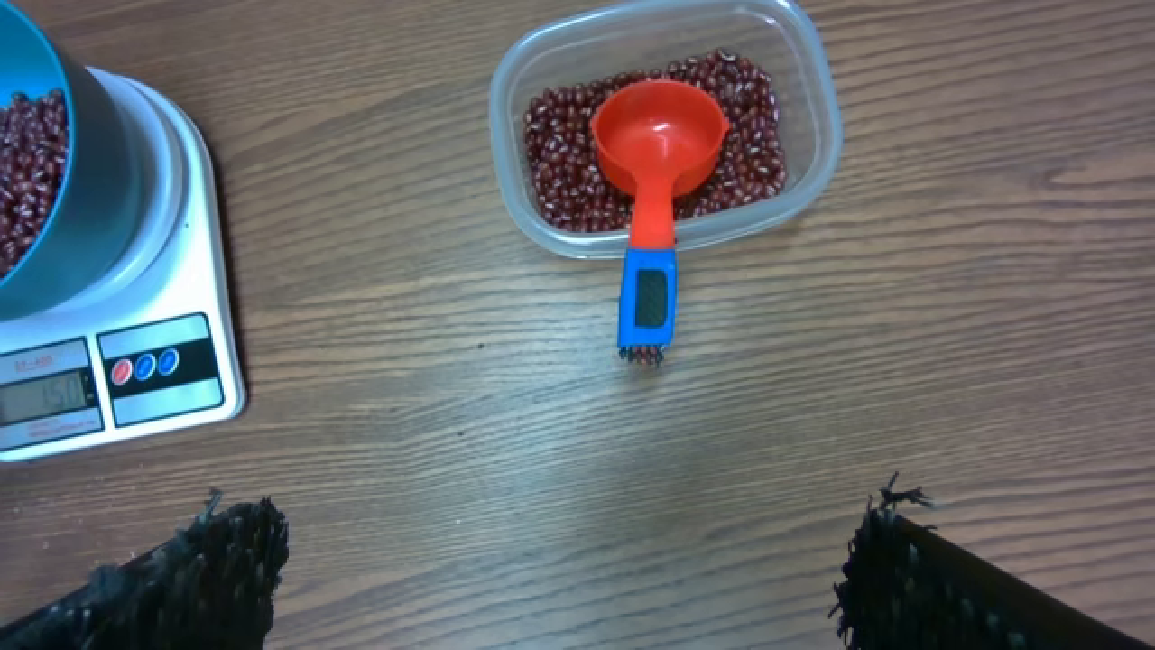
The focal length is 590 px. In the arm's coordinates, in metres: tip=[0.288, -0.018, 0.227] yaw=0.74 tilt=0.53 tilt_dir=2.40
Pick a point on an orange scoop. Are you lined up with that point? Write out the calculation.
Orange scoop: at (659, 123)
Where the gripper would land: (595, 428)
Gap right in the image ≈ 0.034 m
Gap up in the image ≈ 0.165 m
Image right, in the arm's axes = (cos(yaw), sin(yaw)) = (cos(0.74), sin(0.74)) = (0.738, 0.674)
Image up, in the arm's axes = (-sin(yaw), cos(yaw)) = (-0.674, 0.738)
Move = gap right × image right + gap up × image up = 0.034 × (0.738, 0.674) + 0.165 × (-0.674, 0.738) = (-0.086, 0.145) m
Target = tip + move = (0.288, -0.018) + (-0.086, 0.145) = (0.202, 0.127) m
Length of the move = √((-0.086)² + 0.145²) = 0.169 m
Lined up (within 0.02 m)? 0.169 ≥ 0.02, so no
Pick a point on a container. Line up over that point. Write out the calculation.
Container: at (639, 35)
Where the gripper would land: (595, 428)
Gap right in the image ≈ 0.022 m
Gap up in the image ≈ 0.198 m
Image right, in the arm's axes = (cos(yaw), sin(yaw)) = (cos(0.74), sin(0.74)) = (0.738, 0.674)
Image up, in the arm's axes = (-sin(yaw), cos(yaw)) = (-0.674, 0.738)
Move = gap right × image right + gap up × image up = 0.022 × (0.738, 0.674) + 0.198 × (-0.674, 0.738) = (-0.117, 0.161) m
Target = tip + move = (0.288, -0.018) + (-0.117, 0.161) = (0.171, 0.143) m
Length of the move = √((-0.117)² + 0.161²) = 0.199 m
Lined up before the move (within 0.02 m)? 0.199 ≥ 0.02, so no
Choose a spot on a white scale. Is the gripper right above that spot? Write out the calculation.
White scale: at (118, 362)
Where the gripper would land: (595, 428)
Gap right in the image ≈ -0.274 m
Gap up in the image ≈ 0.035 m
Image right, in the arm's axes = (cos(yaw), sin(yaw)) = (cos(0.74), sin(0.74)) = (0.738, 0.674)
Image up, in the arm's axes = (-sin(yaw), cos(yaw)) = (-0.674, 0.738)
Move = gap right × image right + gap up × image up = -0.274 × (0.738, 0.674) + 0.035 × (-0.674, 0.738) = (-0.226, -0.159) m
Target = tip + move = (0.288, -0.018) + (-0.226, -0.159) = (0.062, -0.177) m
Length of the move = √((-0.226)² + (-0.159)²) = 0.276 m
Lined up (within 0.02 m)? 0.276 ≥ 0.02, so no
